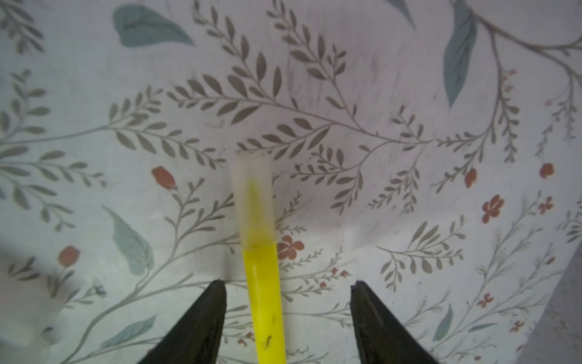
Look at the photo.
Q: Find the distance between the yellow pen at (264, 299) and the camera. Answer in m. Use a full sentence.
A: The yellow pen at (264, 299) lies at roughly 0.097 metres from the camera.
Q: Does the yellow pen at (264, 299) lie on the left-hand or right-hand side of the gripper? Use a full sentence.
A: Horizontally, the yellow pen at (264, 299) is offset from the gripper to the left.
